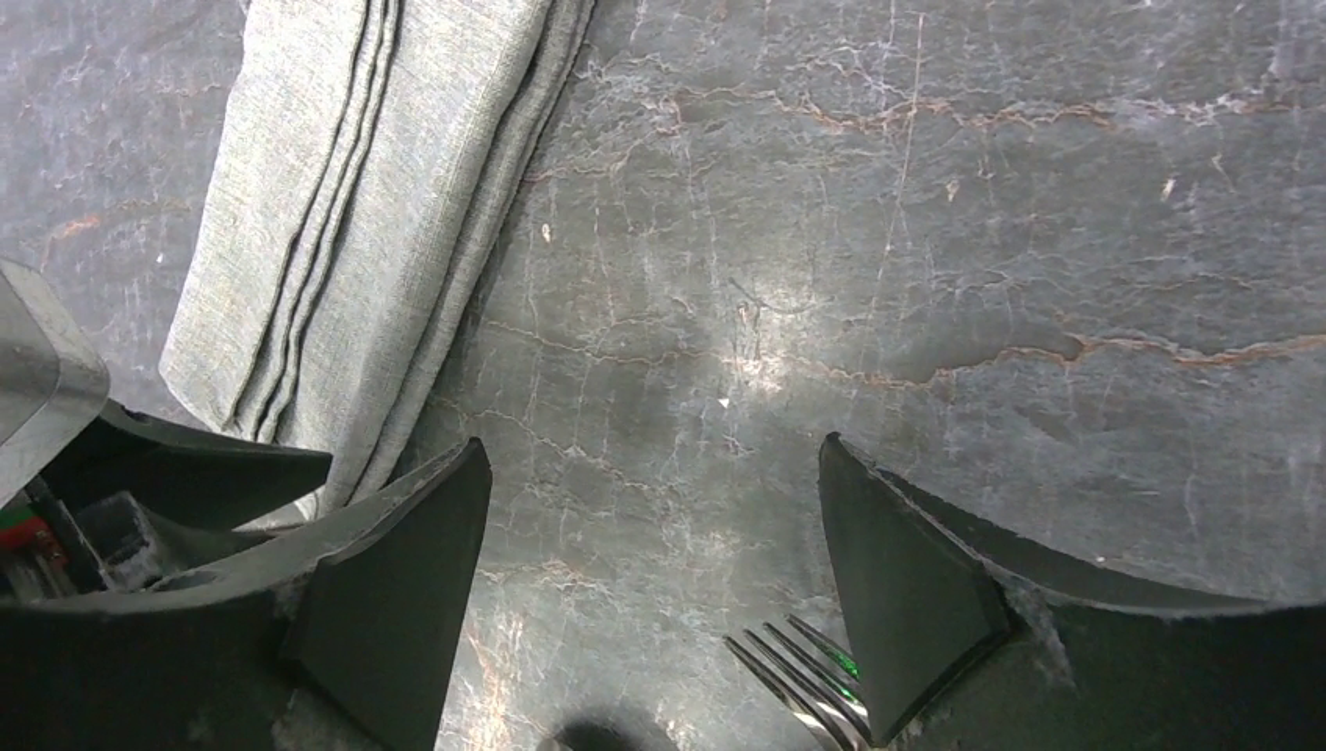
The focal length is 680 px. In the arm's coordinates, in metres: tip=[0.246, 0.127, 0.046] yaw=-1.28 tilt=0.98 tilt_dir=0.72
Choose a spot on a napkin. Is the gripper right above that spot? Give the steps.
Napkin: at (360, 204)
Spot straight below the gripper: (730, 435)
Gap right in the picture ~ -0.152 m
Gap up in the picture ~ 0.079 m
Picture right, in the arm's axes = (cos(yaw), sin(yaw)) = (cos(-1.28), sin(-1.28)) = (0.287, -0.958)
Picture up, in the arm's axes = (-sin(yaw), cos(yaw)) = (0.958, 0.287)
Move = gap right * picture right + gap up * picture up = -0.152 * (0.287, -0.958) + 0.079 * (0.958, 0.287) = (0.032, 0.168) m
New position = tip + move = (0.246, 0.127) + (0.032, 0.168) = (0.278, 0.295) m
Length of the move = sqrt(0.032**2 + 0.168**2) = 0.171 m
Lined up (within 0.02 m)? 0.171 >= 0.02, so no
